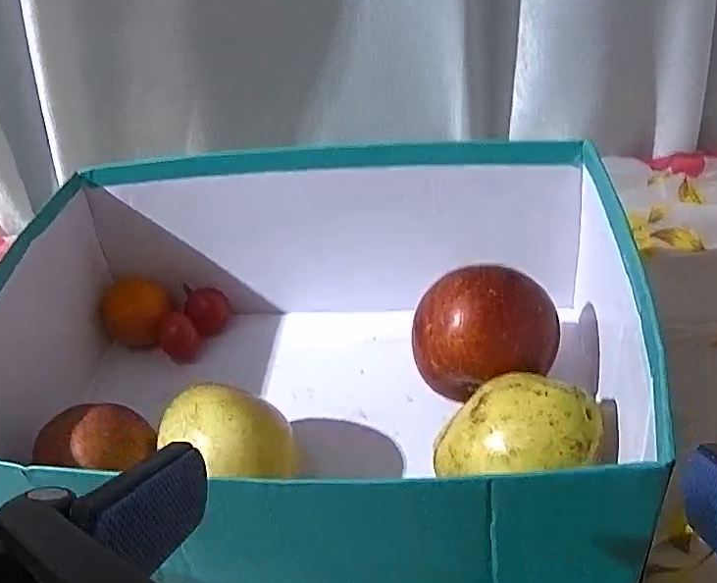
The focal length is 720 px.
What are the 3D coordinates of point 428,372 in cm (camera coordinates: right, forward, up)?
(3.3, 34.5, -3.8)

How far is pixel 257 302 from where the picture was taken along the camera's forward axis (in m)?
0.440

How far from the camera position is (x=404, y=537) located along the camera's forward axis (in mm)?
220

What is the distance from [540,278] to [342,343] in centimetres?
11.7

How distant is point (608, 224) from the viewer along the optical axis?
313mm

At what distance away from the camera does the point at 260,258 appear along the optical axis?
419 mm

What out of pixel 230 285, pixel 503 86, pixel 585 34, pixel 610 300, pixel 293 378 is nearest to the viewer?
pixel 610 300

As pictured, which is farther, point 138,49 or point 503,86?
point 503,86

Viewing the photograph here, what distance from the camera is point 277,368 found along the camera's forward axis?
0.406 m

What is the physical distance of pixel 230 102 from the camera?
510mm

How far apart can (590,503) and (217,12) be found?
398 mm

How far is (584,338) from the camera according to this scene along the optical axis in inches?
15.18

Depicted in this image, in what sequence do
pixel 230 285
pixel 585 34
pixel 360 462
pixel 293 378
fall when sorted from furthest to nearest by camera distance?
pixel 585 34, pixel 230 285, pixel 293 378, pixel 360 462

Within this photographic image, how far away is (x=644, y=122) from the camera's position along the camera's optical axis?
52.5 centimetres

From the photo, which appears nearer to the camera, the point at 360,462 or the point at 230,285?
the point at 360,462

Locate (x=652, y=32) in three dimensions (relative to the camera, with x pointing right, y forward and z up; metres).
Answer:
(0.208, 0.473, 0.187)

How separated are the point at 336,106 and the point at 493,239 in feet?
0.634

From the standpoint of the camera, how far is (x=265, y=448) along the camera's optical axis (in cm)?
30.0

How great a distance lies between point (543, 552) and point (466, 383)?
121 millimetres

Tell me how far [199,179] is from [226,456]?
16.5cm

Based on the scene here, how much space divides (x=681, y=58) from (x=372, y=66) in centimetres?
22.8

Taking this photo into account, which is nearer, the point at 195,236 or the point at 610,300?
the point at 610,300

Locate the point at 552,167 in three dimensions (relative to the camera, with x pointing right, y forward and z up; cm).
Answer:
(9.8, 35.8, 6.3)
